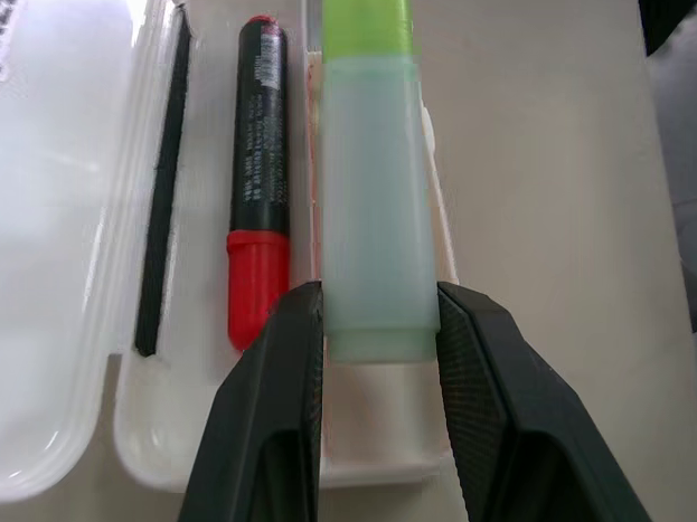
The Euclidean distance from the red marker seen at (257, 183) to the green marker seen at (371, 248) measures 0.047 m.
The nearer to the camera, of the red marker seen at (257, 183) and the green marker seen at (371, 248), is the green marker.
Weighing point (359, 416) against point (142, 218) for camera distance, the nearer is point (359, 416).
Judging by eye, point (340, 292) is 0.098 m from the camera.
Point (329, 15) appears at a camera distance of 0.118 m.
Point (329, 15) and point (382, 20) are 0.015 m apart.
